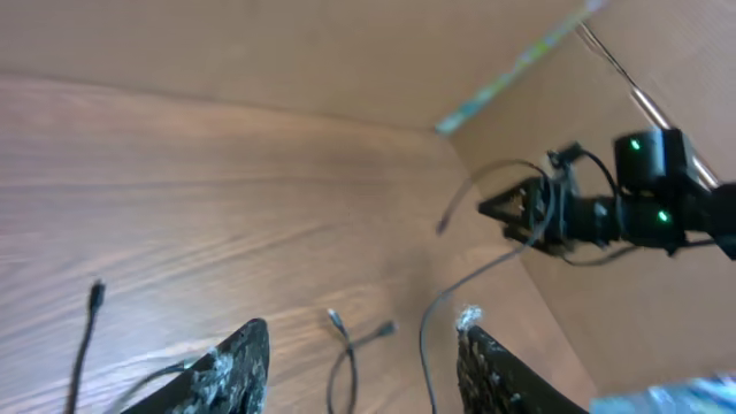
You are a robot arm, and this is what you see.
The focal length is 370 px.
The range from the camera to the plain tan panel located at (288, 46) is 60.2 centimetres.
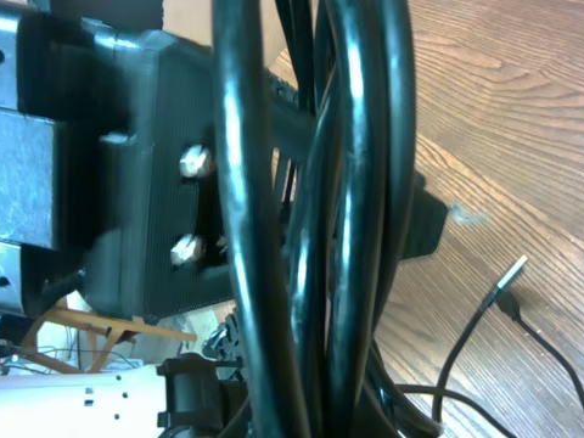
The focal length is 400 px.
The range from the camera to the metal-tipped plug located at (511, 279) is 36.4 centimetres.
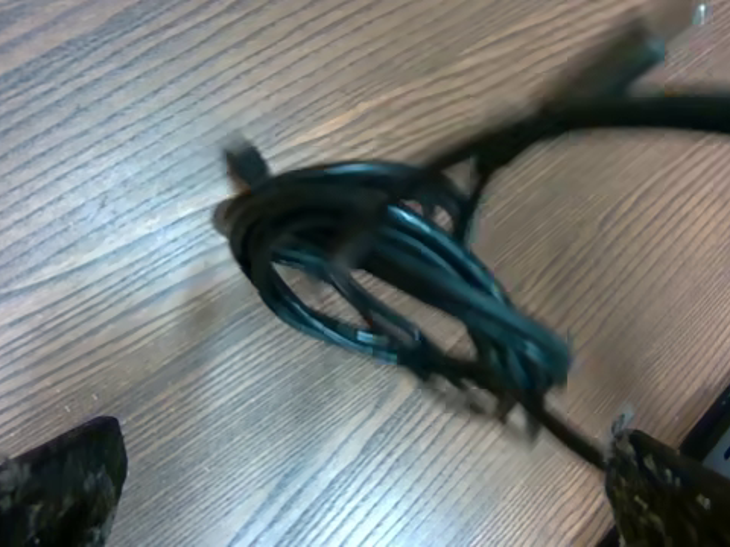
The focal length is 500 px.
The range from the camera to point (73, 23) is 25.8 centimetres.
